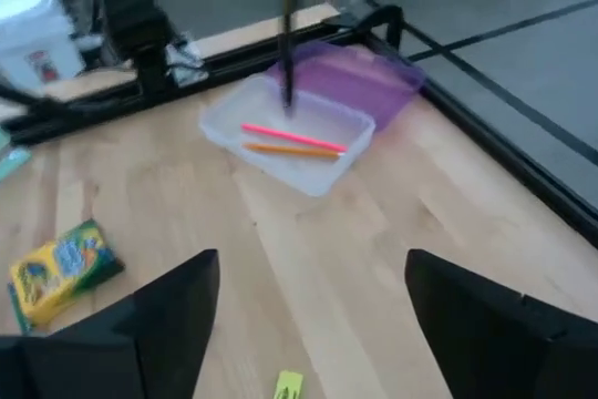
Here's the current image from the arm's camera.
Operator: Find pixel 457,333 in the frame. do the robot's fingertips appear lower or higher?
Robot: higher
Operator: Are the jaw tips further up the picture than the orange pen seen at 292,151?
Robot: no
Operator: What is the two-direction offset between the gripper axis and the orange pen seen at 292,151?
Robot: 0.9 cm right / 4.9 cm down
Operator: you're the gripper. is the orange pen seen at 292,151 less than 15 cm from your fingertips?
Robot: no
